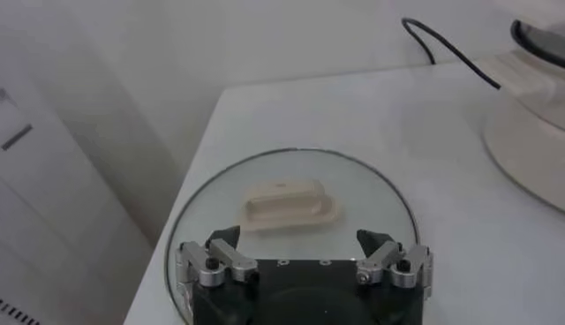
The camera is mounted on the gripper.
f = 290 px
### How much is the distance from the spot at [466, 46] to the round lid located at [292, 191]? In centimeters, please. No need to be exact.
Estimated: 55 centimeters.

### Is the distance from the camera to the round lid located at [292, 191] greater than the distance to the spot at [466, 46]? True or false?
False

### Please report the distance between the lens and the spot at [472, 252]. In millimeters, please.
That's 288 millimeters.

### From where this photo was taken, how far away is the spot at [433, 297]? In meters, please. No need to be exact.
I'd say 0.26 meters.

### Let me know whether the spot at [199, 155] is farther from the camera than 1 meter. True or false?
False

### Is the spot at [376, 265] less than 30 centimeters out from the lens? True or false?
True

